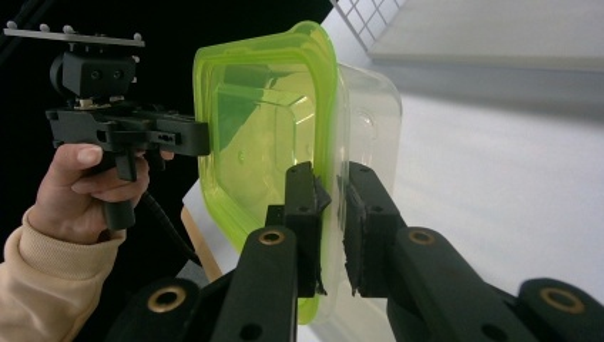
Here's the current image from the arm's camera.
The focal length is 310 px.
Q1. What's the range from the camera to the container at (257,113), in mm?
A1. 191 millimetres

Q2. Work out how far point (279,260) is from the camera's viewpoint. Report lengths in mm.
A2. 61 millimetres

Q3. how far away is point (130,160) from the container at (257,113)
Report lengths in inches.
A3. 4.2 inches

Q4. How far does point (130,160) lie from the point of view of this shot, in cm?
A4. 22.6 centimetres

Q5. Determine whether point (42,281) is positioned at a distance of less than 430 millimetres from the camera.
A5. Yes

